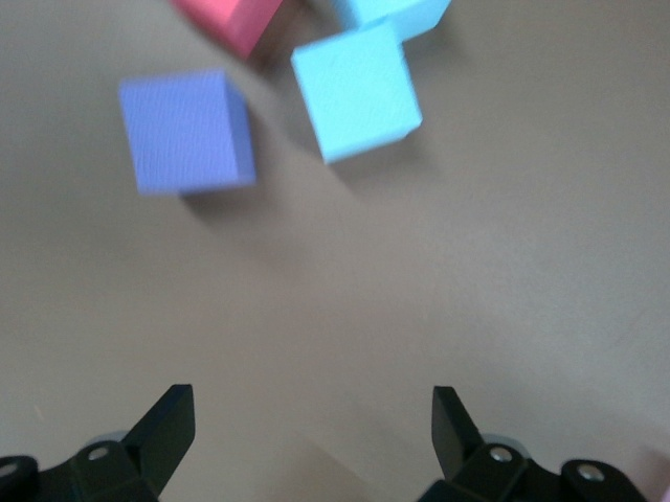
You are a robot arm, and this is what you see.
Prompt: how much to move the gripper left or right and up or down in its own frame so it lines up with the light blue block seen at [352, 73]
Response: 0.7 in to the right / 6.3 in up

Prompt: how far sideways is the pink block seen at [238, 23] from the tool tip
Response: 1.9 in to the left

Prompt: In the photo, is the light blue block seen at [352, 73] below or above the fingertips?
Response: Above

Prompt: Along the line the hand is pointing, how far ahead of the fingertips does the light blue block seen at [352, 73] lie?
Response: 3.1 in

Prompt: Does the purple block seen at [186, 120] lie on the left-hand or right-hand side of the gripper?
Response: Left

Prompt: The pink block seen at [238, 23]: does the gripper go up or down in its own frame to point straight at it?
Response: Up

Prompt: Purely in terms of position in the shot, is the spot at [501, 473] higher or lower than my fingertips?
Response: Lower

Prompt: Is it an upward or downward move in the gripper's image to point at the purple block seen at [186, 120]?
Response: Up

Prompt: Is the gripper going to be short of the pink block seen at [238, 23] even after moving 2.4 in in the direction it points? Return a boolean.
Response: True

